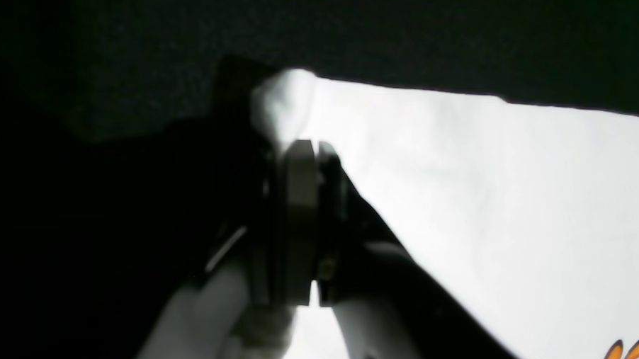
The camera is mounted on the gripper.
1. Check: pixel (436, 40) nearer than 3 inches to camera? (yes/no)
No.
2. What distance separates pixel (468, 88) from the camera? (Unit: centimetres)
Approx. 16.5 centimetres.
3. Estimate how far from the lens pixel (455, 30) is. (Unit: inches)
Approx. 6.4 inches.
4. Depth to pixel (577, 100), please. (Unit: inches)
Approx. 8.1 inches.
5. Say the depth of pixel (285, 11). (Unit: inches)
Approx. 4.9 inches.
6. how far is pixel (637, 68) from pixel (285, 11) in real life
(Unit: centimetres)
Approx. 22.9 centimetres.
